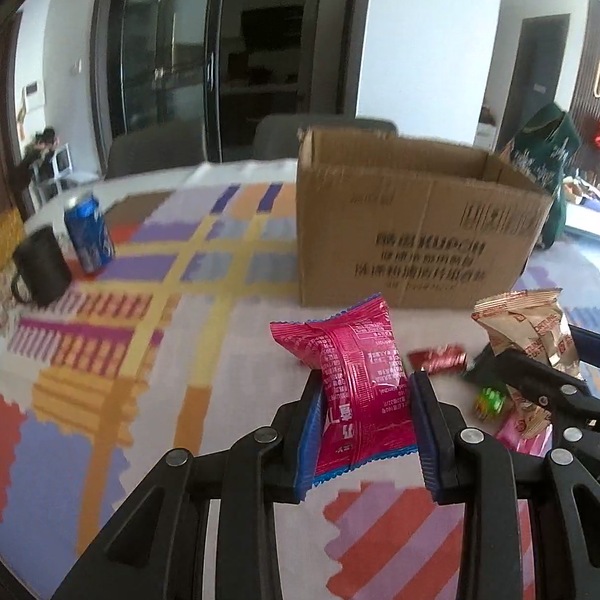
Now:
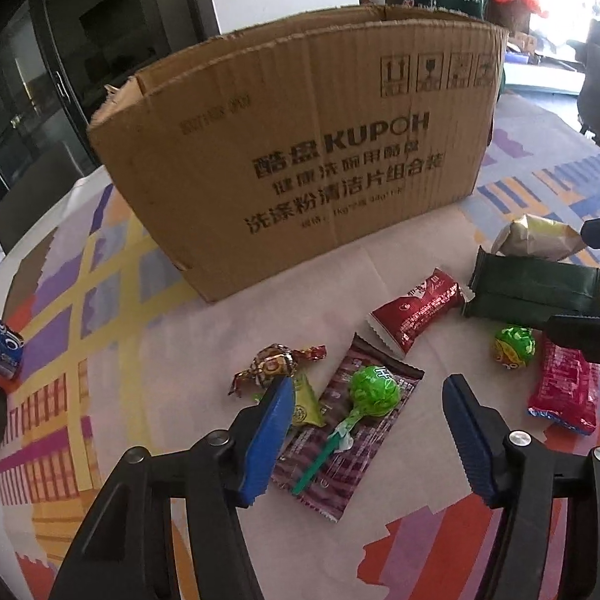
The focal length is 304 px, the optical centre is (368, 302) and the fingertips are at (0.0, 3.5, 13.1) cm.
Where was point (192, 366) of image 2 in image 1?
[272, 338]
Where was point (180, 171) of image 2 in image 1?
[338, 220]
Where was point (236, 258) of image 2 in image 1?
[337, 286]
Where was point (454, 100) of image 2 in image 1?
[503, 241]
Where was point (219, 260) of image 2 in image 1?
[326, 282]
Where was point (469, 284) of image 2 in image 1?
[474, 360]
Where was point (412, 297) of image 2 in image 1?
[434, 353]
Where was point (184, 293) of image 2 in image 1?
[285, 292]
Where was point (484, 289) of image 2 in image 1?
[482, 365]
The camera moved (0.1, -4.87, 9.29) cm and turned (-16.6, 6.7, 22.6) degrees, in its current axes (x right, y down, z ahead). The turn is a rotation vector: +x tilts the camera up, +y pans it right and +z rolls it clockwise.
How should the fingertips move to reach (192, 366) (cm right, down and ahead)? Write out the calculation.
In image 1: (272, 338)
Lens distortion: too large to triangulate
Depth ≈ 17.7 cm
Right of the camera ≈ -11.8 cm
Down from the camera ≈ 4.4 cm
From the fingertips = (right, down, depth) - fingertips = (-11.8, 4.4, 17.7) - (0.0, 3.5, 13.1) = (-11.8, 0.9, 4.6) cm
Would closing now pinch that exact spot? no
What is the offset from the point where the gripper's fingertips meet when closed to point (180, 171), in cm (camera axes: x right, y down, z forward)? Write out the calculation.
In image 1: (338, 220)
Lens distortion: too large to triangulate
Depth ≈ 11.2 cm
Right of the camera ≈ -8.7 cm
Down from the camera ≈ -6.1 cm
From the fingertips = (right, down, depth) - fingertips = (-8.7, -6.1, 11.2) - (0.0, 3.5, 13.1) = (-8.7, -9.6, -1.9) cm
Would closing now pinch that exact spot? no
